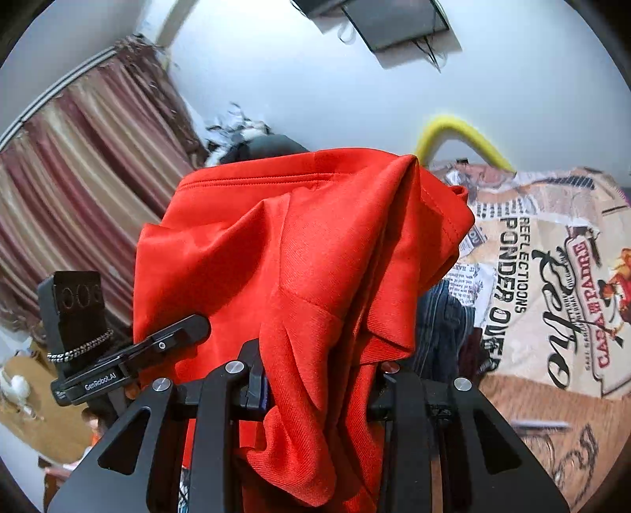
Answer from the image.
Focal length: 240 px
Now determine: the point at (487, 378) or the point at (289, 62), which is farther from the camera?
the point at (289, 62)
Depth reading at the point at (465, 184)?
about 46.0 cm
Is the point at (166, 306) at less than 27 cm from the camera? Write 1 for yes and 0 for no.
1
